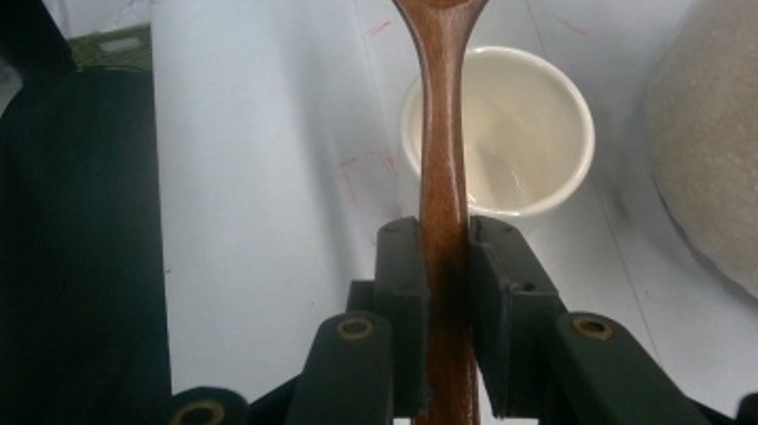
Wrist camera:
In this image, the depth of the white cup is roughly 18 centimetres.
